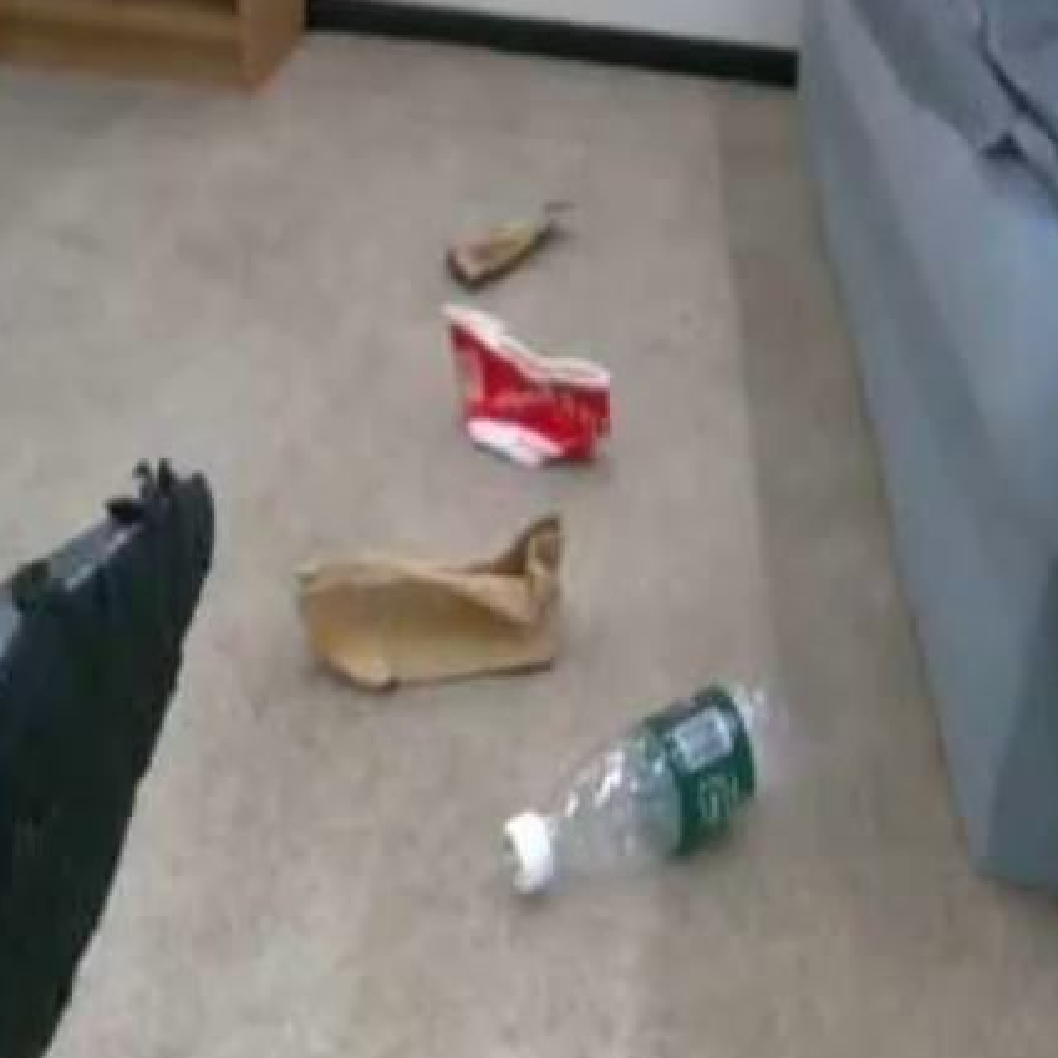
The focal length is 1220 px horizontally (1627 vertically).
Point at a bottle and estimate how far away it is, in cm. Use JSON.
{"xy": [641, 785], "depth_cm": 71.6}
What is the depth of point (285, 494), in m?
0.986
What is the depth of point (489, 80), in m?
1.900
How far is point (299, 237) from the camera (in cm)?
137.8
